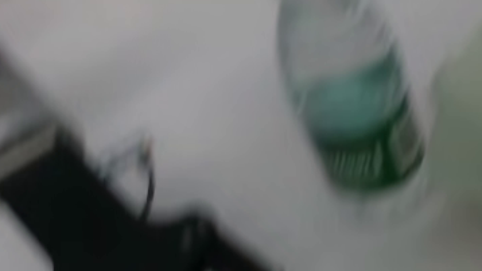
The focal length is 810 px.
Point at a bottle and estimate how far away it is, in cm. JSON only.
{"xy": [341, 65], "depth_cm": 37.8}
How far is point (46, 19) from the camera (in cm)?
69.1
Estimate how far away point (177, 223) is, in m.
0.352
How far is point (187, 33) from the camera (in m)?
0.627
